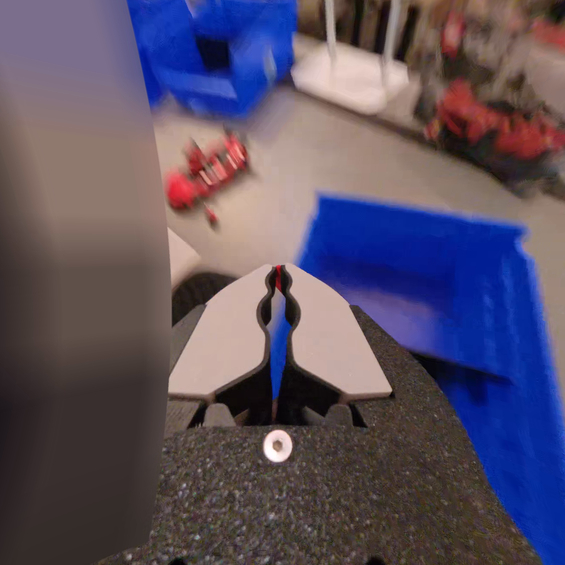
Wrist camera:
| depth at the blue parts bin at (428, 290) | 31.9 cm |
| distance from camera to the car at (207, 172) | 42.8 cm |
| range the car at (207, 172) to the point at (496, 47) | 45.4 cm |
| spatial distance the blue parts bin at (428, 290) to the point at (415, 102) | 38.7 cm |
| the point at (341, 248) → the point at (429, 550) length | 31.6 cm |
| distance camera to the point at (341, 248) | 33.5 cm |
